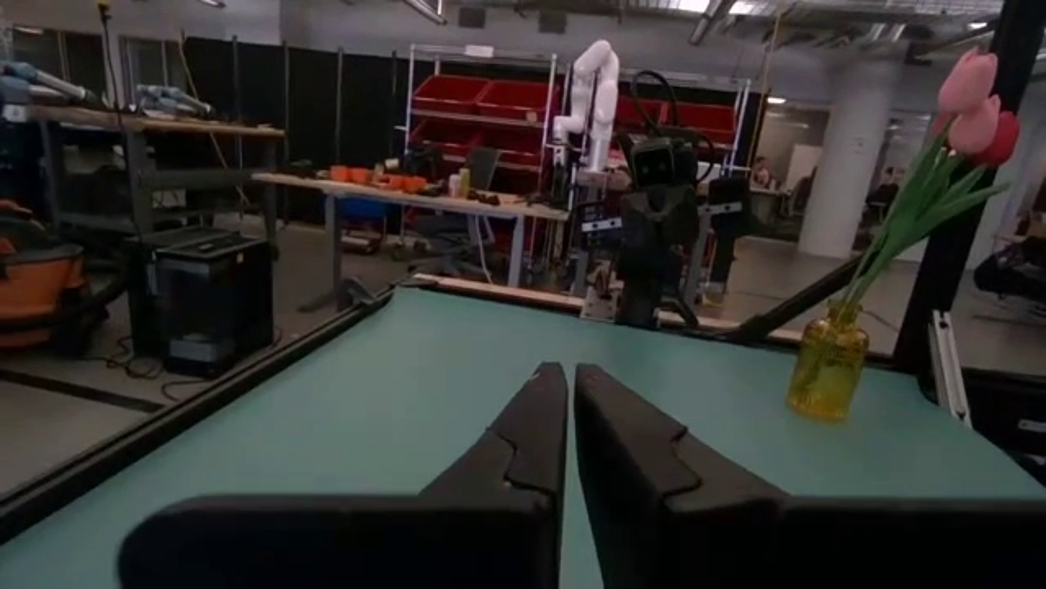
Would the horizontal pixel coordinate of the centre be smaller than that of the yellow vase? yes
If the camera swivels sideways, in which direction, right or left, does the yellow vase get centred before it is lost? right
